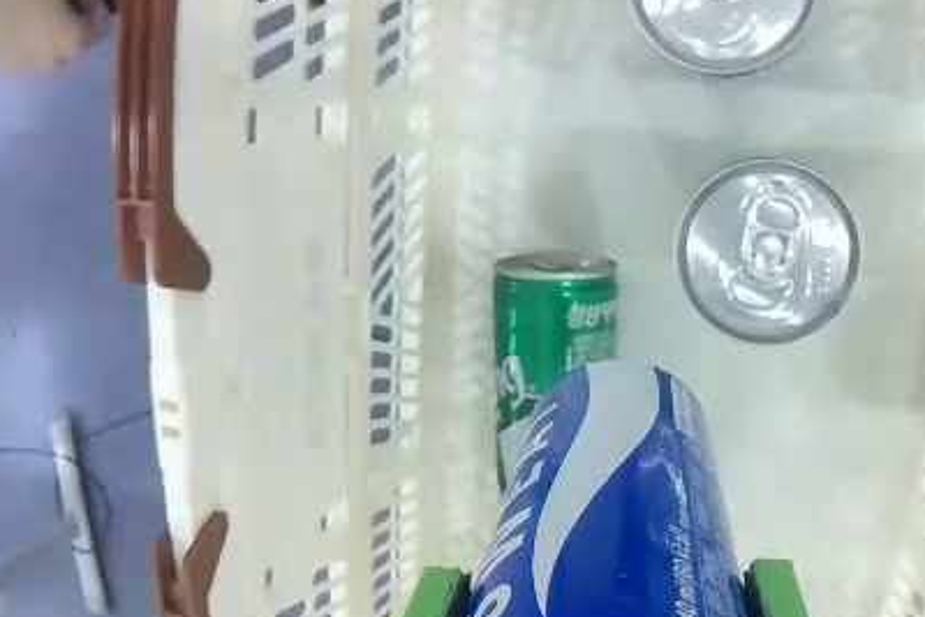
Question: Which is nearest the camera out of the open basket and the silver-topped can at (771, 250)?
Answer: The open basket

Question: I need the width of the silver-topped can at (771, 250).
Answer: 5.0 cm

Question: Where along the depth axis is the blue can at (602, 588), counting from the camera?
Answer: 11.1 cm

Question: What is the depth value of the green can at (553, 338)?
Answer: 32.5 cm

